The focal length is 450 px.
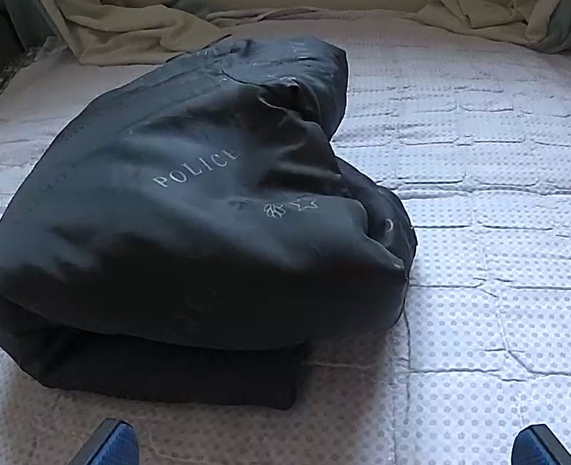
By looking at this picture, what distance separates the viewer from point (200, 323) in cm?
20.8

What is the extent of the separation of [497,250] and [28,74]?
1.085 meters

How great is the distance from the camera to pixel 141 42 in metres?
0.908

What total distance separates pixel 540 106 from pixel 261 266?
1.595ft

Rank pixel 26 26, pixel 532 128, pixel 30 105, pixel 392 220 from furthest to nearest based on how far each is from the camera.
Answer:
pixel 26 26 → pixel 30 105 → pixel 532 128 → pixel 392 220

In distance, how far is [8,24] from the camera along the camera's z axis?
1029 millimetres

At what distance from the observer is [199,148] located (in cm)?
26.9

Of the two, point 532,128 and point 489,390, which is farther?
point 532,128

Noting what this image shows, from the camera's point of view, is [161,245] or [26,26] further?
[26,26]

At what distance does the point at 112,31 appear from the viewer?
93.8 centimetres

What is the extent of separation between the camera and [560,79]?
590 millimetres

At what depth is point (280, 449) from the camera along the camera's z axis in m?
0.220

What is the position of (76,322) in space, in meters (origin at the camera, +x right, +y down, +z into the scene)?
(-0.110, 0.044, 0.216)

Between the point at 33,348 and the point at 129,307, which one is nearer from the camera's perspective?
the point at 129,307

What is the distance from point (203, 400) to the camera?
0.797 ft

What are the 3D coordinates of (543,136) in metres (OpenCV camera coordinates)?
(0.283, -0.117, 0.442)

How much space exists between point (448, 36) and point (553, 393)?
0.770m

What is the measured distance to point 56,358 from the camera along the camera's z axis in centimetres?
25.4

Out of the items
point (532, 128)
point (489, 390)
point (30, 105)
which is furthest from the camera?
point (30, 105)

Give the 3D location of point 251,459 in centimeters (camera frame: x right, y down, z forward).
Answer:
(-2.0, 11.8, 21.7)

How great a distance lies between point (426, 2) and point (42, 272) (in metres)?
0.997

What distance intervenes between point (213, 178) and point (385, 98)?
380 millimetres

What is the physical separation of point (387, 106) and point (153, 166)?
0.366 metres
